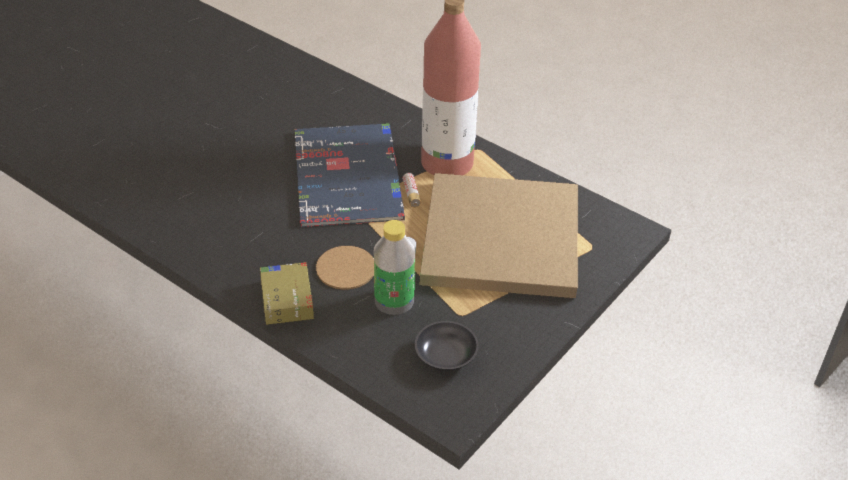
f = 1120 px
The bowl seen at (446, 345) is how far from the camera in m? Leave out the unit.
1.59
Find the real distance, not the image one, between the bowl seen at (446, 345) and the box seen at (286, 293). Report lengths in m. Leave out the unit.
0.24
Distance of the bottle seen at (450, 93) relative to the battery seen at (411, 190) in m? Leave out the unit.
0.17
